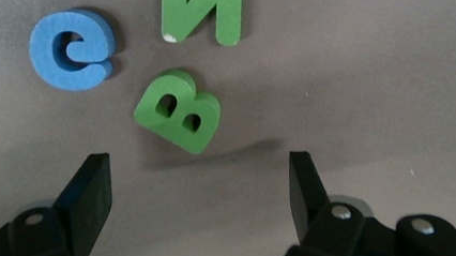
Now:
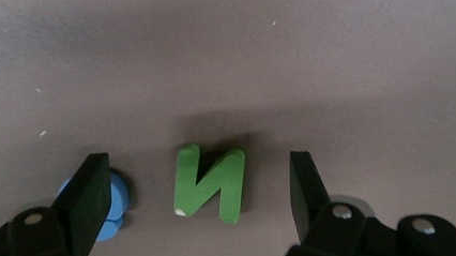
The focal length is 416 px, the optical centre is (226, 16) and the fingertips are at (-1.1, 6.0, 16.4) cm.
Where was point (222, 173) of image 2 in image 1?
out of view
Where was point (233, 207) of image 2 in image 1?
[232, 26]
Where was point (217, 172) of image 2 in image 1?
out of view
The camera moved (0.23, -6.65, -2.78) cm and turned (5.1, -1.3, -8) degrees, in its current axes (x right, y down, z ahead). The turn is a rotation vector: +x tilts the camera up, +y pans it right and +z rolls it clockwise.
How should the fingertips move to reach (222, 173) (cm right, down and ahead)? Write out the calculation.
In image 1: out of view, so can't triangulate
Estimated depth ≈ 18.0 cm
Right of the camera = (x − centre x) × depth / focal length = (222 − 226) × 18.0 / 416 = -0.2 cm
Down from the camera = (y − centre y) × depth / focal length = (173 − 16) × 18.0 / 416 = 6.8 cm
From the fingertips = (right, down, depth) − fingertips = (-0.2, 6.8, 18.0) − (-1.1, 6.0, 16.4) = (0.9, 0.8, 1.6) cm
Between the fingers? no
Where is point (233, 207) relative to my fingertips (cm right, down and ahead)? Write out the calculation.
In image 1: (232, 26)
Lens distortion: small
Without the rotation = (232, 26) rotated by (-5.1, 1.3, 8) degrees = (237, 65)
Parallax in y = 65 − 207 = -142 px
Pixels from centre = 65 − 16 = 49 px
Depth = (focal length × move down − pixels from centre × move ahead) / parallax = (416 × (-6.65) − 49 × (-2.78)) / (-142) = (-2766.4 − (-136.22)) / (-142) = -2630.18 / (-142) = 18.5 cm
Right of the camera = (x − centre x) × depth / focal length = (233 − 226) × 18.5 / 416 = 0.3 cm
Down from the camera = (y − centre y) × depth / focal length = (207 − 16) × 18.5 / 416 = 8.5 cm
From the fingertips = (right, down, depth) − fingertips = (0.3, 8.5, 18.5) − (-1.1, 6.0, 16.4) = (1.4, 2.5, 2.1) cm
Between the fingers? no
